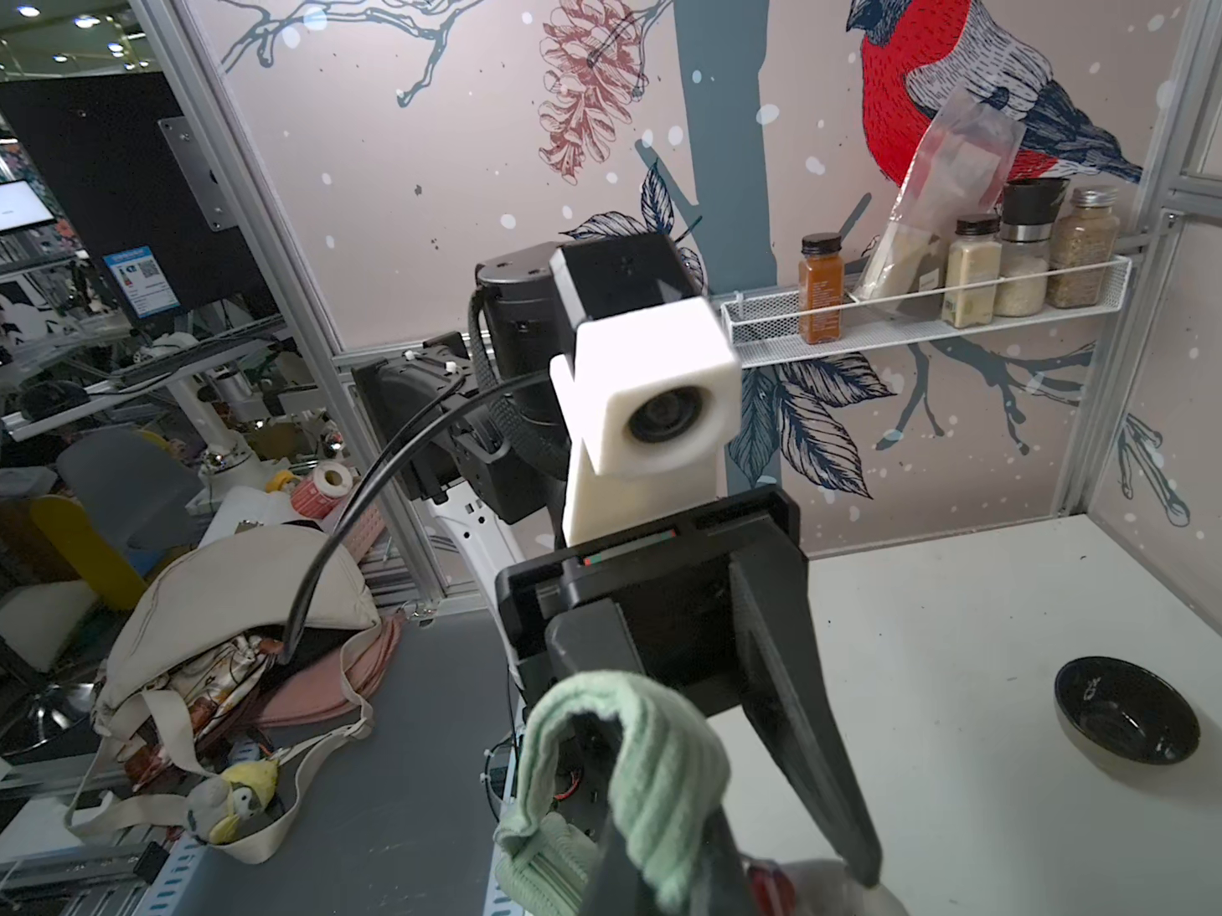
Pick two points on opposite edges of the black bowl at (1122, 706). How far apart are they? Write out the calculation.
Physical span ≈ 8.6 cm
Edges: (1107, 750), (1147, 670)
Span in the image = √((1147 - 1107)² + (750 - 670)²) = 89 px
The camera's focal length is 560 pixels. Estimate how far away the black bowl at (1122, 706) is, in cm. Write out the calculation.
Distance from the camera = focal length × physical span / span in the image = 560 × 8.6 / 89 = 54.1 cm
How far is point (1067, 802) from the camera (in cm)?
54.4
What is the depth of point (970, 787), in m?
0.568
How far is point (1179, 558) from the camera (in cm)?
74.8
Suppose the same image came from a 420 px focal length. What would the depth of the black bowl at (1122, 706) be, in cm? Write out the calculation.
Distance from the camera = focal length × physical span / span in the image = 420 × 8.6 / 89 = 40.6 cm
